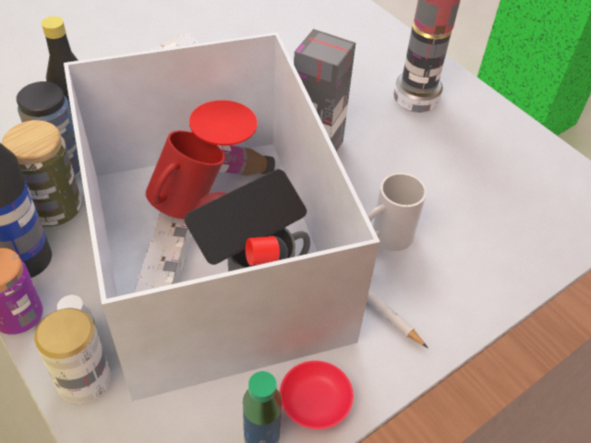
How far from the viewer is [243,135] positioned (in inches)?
38.45

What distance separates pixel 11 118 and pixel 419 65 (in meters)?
0.698

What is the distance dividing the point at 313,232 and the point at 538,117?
4.442 feet

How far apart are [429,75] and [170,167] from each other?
515mm

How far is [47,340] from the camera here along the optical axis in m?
0.776

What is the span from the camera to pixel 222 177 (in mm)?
1109

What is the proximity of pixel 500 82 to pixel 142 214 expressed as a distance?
1493mm

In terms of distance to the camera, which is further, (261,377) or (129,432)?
(129,432)

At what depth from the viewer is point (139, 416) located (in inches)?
33.47

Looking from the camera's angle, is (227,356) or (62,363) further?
(227,356)

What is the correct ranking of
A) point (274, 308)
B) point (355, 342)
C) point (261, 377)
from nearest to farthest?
point (261, 377)
point (274, 308)
point (355, 342)

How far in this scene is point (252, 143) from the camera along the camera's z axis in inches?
45.21

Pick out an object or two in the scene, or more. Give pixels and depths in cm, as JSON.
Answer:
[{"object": "can", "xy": [73, 354], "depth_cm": 76.9}, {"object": "coaster", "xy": [223, 123], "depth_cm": 99.0}, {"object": "jar", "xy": [45, 170], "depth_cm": 94.5}, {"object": "bottle", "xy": [261, 410], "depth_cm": 74.6}]

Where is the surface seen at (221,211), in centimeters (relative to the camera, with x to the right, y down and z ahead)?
(-8.9, -1.2, 83.4)

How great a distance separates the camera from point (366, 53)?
1342 mm

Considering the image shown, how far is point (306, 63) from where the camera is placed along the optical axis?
100.9 cm

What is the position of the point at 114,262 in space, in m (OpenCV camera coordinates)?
(-0.258, 0.059, 0.994)

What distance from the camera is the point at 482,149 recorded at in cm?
118.2
